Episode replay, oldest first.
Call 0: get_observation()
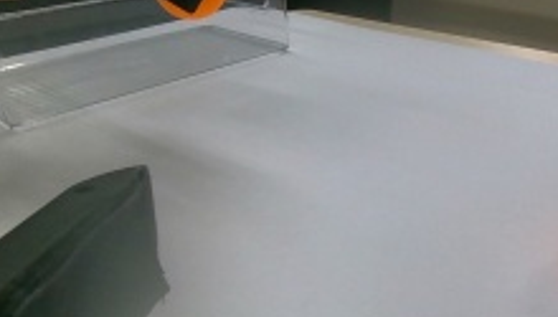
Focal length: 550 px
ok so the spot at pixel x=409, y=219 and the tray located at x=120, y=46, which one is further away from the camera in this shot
tray located at x=120, y=46
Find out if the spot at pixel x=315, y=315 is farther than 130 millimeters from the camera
yes
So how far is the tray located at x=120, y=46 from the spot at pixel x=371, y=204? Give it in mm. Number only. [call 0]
250
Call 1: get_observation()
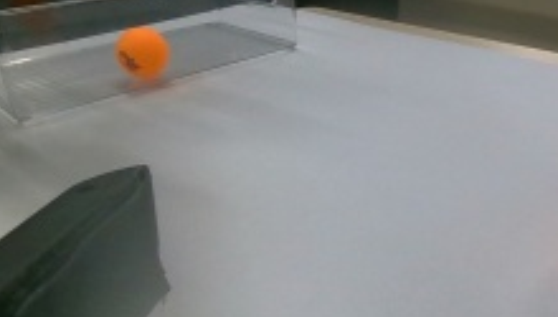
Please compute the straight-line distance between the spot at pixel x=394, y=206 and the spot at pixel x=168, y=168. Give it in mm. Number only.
134
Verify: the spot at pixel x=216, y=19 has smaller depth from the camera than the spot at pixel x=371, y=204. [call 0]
no
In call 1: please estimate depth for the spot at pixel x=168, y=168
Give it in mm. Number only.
330
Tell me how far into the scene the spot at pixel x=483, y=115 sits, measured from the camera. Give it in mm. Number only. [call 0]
359
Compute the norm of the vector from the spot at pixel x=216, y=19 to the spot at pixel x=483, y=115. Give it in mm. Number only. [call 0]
239
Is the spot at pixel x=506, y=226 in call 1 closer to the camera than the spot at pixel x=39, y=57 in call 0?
yes
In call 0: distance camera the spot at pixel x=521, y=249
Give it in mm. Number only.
227
